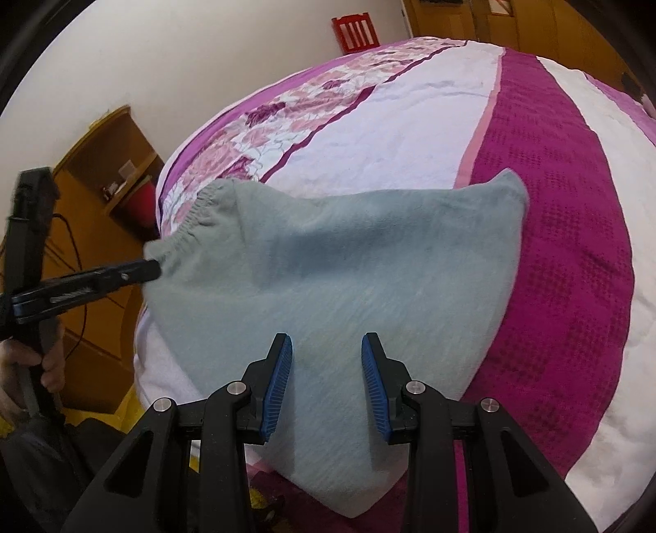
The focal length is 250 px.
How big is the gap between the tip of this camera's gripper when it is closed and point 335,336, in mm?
6

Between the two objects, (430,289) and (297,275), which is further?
(297,275)

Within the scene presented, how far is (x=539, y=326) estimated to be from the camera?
0.369 feet

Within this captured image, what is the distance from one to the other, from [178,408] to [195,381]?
0.294 ft

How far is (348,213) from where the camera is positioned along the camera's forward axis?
0.508 feet

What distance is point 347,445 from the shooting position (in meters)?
0.104

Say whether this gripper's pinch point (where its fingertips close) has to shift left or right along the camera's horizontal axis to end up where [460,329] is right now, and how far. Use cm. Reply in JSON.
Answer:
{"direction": "right", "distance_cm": 6.5}

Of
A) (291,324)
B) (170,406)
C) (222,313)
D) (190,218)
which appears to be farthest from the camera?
(190,218)

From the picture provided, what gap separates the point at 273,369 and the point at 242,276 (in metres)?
0.101

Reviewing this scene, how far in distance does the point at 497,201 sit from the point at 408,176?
3.66 inches

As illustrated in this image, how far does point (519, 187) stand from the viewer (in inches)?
4.73

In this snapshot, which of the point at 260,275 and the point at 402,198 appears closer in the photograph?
the point at 402,198

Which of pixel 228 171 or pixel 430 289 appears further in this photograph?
pixel 228 171

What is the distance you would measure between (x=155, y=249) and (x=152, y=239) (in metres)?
1.246

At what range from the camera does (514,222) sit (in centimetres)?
11.9

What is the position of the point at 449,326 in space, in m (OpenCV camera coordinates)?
(0.061, 0.026, 0.114)

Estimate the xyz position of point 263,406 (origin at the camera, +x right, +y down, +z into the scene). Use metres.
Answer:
(-0.021, 0.043, 0.073)

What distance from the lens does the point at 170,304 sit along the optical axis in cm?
18.3

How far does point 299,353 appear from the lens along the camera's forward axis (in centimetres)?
13.3

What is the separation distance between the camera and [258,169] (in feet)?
0.978

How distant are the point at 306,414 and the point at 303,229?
0.366 ft

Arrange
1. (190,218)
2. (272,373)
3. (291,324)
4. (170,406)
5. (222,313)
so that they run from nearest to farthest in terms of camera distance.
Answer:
(170,406) → (272,373) → (291,324) → (222,313) → (190,218)

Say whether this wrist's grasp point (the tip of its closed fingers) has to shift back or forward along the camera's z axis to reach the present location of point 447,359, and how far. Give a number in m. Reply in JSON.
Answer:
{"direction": "back", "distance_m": 0.021}

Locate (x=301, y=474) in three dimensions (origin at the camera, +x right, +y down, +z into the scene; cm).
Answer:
(-1.3, 10.4, 10.0)

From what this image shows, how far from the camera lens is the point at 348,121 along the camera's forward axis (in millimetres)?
301

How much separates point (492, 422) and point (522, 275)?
0.386 ft

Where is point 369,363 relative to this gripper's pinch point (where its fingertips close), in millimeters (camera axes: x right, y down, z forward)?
(17, 2, -25)
